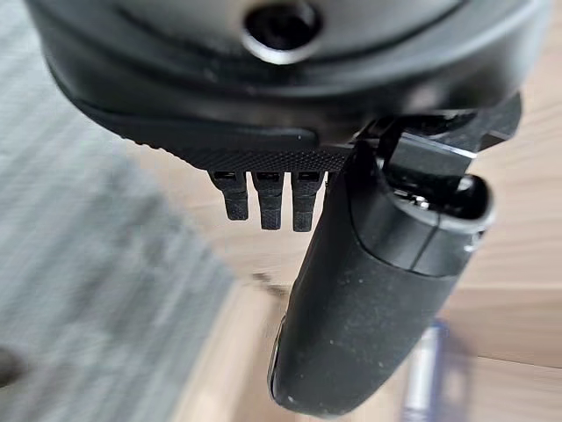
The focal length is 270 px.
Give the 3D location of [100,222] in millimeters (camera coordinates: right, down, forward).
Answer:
(-392, 3, 539)

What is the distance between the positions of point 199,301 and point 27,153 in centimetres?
44.5

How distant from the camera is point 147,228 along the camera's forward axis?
0.597m

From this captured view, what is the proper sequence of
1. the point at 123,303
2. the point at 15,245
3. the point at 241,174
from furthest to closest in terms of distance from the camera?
1. the point at 123,303
2. the point at 15,245
3. the point at 241,174

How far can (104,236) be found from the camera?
0.541 metres

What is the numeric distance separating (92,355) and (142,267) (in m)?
0.180

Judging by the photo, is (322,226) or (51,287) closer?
(322,226)

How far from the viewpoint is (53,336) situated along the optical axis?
1.537 ft

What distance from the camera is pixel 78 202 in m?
0.518

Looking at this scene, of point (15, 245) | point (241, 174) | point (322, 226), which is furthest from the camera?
point (15, 245)

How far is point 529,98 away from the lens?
20.4cm

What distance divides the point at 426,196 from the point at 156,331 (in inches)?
26.24

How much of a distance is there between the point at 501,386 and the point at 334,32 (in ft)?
2.176

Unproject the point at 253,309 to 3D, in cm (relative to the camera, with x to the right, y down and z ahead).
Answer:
(-10.2, 22.0, 66.6)

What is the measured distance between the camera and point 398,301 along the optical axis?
6.1 cm

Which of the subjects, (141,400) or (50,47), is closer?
(50,47)

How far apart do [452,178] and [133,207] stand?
65.2cm

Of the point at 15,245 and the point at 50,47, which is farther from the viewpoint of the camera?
the point at 15,245

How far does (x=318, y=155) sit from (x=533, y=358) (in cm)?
60.9

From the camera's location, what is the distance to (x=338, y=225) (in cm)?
6.2

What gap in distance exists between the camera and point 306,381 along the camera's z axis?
0.268 feet

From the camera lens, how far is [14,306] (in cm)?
43.9

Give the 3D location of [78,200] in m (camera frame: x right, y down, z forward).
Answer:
(-0.421, -0.041, 0.519)
